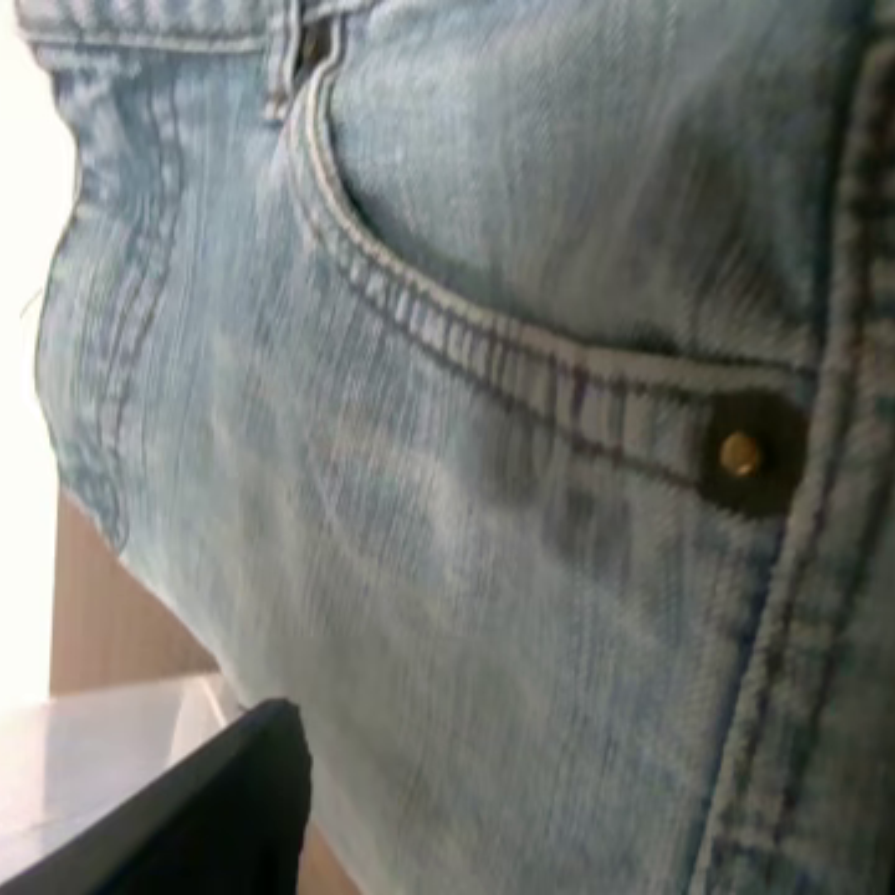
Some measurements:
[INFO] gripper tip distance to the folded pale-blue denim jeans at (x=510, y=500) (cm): 3
